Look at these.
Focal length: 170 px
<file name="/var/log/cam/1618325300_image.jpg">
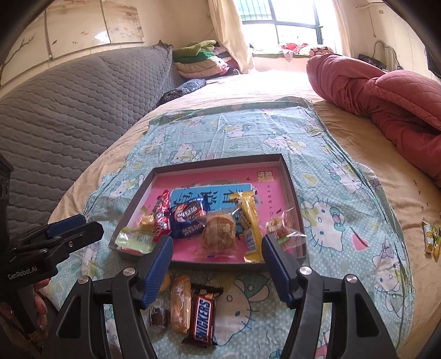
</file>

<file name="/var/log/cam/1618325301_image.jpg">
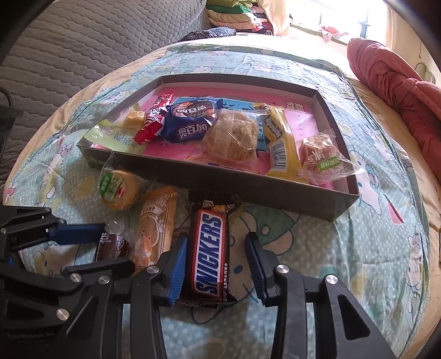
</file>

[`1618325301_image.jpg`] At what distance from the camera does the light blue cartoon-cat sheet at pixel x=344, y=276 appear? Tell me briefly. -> Maybe 9.3 cm.
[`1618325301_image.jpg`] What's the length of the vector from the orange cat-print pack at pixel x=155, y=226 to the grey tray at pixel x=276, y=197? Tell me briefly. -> Close to 9.1 cm.
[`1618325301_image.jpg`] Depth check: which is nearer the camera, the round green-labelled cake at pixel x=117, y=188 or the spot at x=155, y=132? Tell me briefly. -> It looks like the round green-labelled cake at pixel x=117, y=188 is nearer.
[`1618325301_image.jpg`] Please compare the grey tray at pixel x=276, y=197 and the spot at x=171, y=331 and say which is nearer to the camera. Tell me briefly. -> The spot at x=171, y=331, I think.
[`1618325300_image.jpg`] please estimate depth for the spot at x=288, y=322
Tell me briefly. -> Looks like 14.1 cm.
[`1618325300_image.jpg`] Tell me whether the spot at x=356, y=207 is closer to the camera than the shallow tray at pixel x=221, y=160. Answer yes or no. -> yes
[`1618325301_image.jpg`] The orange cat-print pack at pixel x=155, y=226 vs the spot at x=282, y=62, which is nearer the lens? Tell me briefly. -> That would be the orange cat-print pack at pixel x=155, y=226.
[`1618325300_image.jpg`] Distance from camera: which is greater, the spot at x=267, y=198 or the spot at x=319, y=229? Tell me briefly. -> The spot at x=267, y=198, I'd say.
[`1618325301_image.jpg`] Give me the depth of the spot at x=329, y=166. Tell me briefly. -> I'd estimate 11.0 cm.
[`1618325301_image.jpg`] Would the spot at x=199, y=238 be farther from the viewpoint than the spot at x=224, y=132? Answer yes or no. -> no
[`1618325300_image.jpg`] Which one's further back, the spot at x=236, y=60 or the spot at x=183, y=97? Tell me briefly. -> The farther one is the spot at x=236, y=60.
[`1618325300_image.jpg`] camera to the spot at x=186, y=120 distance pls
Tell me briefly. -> 65.1 cm or so.
